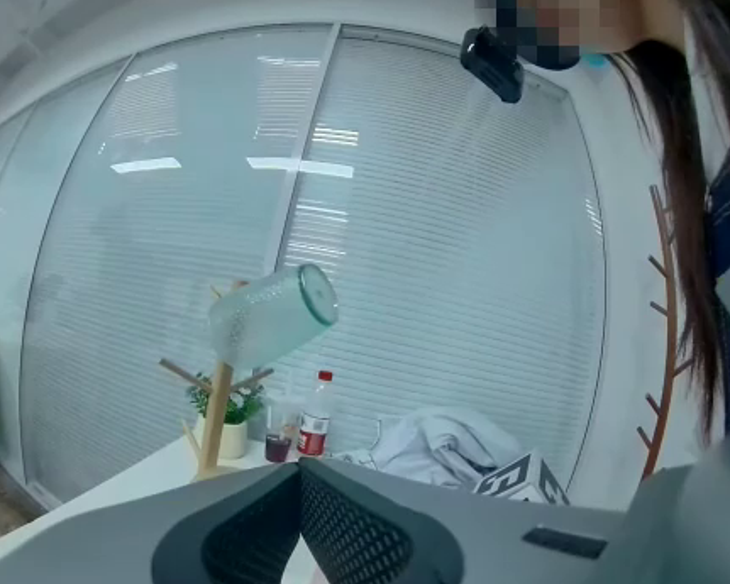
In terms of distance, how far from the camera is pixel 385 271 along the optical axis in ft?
2.272

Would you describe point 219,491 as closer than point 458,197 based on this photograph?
Yes

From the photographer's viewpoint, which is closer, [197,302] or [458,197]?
[197,302]

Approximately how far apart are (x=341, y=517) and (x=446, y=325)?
0.663 metres

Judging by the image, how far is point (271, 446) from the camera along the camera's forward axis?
468 millimetres

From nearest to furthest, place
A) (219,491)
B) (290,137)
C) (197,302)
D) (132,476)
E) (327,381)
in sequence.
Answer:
(219,491), (132,476), (327,381), (197,302), (290,137)

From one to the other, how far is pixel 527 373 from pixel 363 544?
81.8cm

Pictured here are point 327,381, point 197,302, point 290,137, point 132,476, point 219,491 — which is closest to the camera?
point 219,491

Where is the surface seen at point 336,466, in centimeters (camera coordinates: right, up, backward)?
(-0.9, -6.9, -8.7)

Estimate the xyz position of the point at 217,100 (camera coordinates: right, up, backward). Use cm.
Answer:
(-49.1, 73.2, -74.6)

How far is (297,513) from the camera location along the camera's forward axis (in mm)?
78

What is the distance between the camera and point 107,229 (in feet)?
1.985

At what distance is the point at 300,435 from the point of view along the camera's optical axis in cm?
49.7

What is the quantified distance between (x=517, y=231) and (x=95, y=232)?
1.406 meters

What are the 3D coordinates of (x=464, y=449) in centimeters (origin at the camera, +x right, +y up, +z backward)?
(21.5, -30.7, -45.8)

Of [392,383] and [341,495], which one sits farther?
[392,383]

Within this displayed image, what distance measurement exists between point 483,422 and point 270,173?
85.4 centimetres

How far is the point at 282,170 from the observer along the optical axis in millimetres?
707

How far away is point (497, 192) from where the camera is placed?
79.2cm

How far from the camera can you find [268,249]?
63.9cm

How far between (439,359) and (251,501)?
0.663m

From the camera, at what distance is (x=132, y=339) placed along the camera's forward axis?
0.554 meters

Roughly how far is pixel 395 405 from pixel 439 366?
155mm
